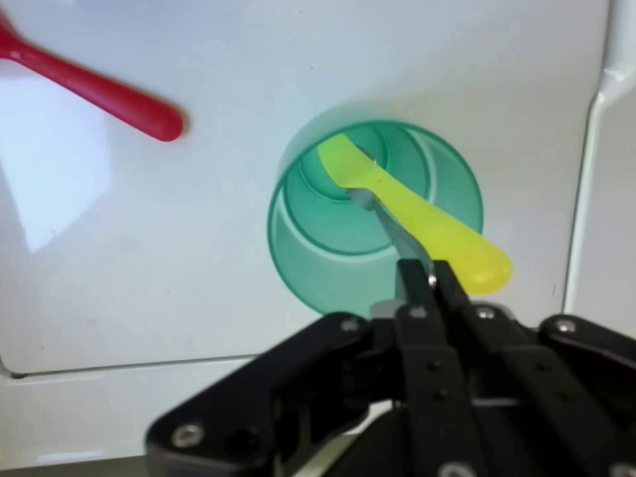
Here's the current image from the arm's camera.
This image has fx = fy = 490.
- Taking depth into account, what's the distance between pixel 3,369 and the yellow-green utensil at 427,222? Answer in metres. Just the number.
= 0.350
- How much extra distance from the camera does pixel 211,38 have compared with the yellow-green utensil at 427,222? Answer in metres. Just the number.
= 0.109
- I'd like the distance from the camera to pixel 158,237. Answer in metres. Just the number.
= 0.335
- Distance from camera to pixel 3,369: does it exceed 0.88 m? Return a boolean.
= False
